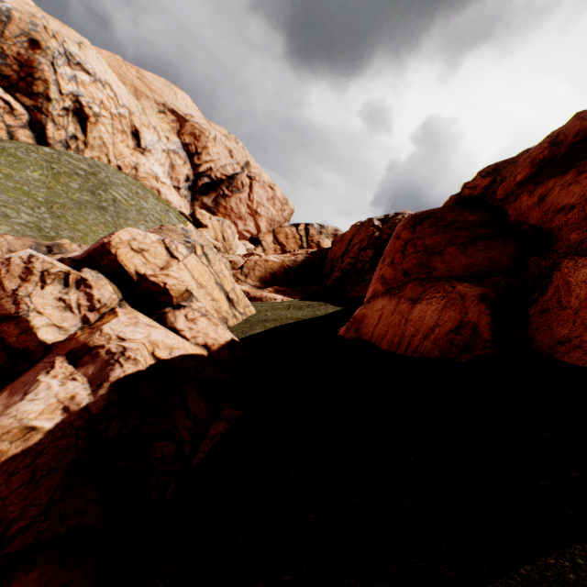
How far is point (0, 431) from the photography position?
7.25 metres

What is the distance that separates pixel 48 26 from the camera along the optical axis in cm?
3092

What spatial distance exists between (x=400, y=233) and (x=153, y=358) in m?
11.1

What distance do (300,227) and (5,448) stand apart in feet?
202

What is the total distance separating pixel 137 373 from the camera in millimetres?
9914

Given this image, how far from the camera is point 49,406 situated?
26.5 ft

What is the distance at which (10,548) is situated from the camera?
20.4ft

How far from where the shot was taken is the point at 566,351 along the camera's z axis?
646cm

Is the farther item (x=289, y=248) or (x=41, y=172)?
(x=289, y=248)

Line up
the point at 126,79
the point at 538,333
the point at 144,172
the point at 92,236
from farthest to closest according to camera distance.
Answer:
the point at 126,79
the point at 144,172
the point at 92,236
the point at 538,333

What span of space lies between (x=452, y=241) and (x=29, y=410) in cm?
1407

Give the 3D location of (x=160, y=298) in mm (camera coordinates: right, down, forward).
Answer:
(-7154, 272, 15844)

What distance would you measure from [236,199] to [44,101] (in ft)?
105

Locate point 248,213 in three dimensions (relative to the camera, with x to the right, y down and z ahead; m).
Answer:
(-9.37, -16.57, 60.59)

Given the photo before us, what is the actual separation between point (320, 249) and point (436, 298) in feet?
93.8

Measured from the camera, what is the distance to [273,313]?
22594mm

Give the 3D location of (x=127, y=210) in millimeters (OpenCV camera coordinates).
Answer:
(-17565, -8758, 30969)

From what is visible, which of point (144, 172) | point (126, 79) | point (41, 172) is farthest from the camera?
point (126, 79)

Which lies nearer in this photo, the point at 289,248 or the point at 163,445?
the point at 163,445

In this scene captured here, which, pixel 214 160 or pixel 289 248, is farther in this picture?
pixel 289 248

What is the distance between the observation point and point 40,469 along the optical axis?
700 cm

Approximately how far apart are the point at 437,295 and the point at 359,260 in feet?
68.9

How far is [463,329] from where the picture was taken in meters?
8.79
